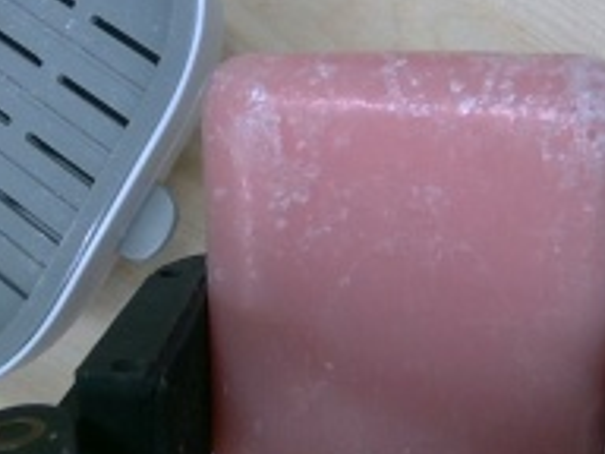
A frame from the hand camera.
* **point x=140, y=414 depth estimate:** 70 millimetres
* **point x=502, y=23 depth estimate:** 196 millimetres
* **point x=502, y=238 depth estimate:** 79 millimetres
* **point x=288, y=231 depth estimate:** 81 millimetres
* **point x=26, y=357 depth estimate:** 158 millimetres
* **point x=193, y=417 depth estimate:** 81 millimetres
* **measured depth of point x=313, y=442:** 84 millimetres
